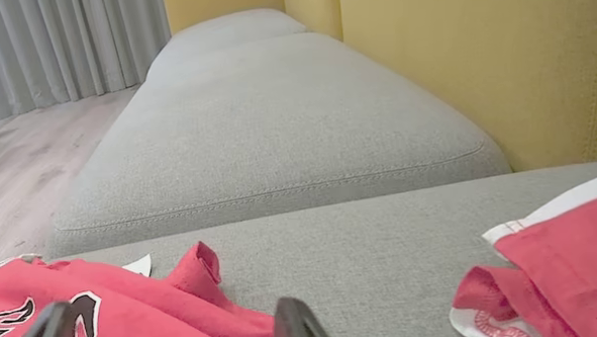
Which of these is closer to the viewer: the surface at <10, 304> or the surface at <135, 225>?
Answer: the surface at <10, 304>
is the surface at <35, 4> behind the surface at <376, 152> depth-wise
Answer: yes
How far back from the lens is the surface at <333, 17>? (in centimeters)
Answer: 162.8 cm
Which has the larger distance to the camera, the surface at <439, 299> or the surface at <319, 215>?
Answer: the surface at <319, 215>
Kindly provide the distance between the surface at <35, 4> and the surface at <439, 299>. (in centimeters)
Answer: 369.9 cm
